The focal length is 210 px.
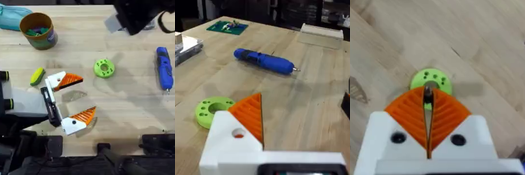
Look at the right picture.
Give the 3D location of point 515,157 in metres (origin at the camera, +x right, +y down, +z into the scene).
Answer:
(0.177, 0.160, 0.493)

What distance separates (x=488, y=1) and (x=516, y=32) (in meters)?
0.094

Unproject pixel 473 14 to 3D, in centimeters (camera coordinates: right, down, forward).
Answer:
(7.9, -16.4, 46.5)

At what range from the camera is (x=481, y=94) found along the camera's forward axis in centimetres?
47.6

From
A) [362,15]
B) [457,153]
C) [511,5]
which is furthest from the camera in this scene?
[511,5]

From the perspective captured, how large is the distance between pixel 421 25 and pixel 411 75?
11.3 cm

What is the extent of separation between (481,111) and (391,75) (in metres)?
0.216

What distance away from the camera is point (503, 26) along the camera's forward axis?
47.5 centimetres

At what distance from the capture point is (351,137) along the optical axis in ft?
1.456

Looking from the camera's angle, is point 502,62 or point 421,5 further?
point 502,62

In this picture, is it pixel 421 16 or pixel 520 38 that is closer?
pixel 421 16

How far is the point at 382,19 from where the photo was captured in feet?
1.443

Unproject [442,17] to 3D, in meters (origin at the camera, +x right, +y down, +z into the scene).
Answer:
(0.010, -0.156, 0.456)

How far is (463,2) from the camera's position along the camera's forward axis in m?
0.461

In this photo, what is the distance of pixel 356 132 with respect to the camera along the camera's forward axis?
0.445 meters

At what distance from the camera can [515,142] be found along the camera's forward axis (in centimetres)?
49.2

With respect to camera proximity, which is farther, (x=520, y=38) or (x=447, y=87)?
(x=520, y=38)

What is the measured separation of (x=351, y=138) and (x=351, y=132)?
15 mm

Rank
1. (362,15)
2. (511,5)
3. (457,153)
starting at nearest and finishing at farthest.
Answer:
(457,153)
(362,15)
(511,5)

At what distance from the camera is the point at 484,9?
0.468m

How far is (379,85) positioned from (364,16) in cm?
15.4

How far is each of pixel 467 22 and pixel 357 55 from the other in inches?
9.95

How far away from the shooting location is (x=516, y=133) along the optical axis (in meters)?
0.491
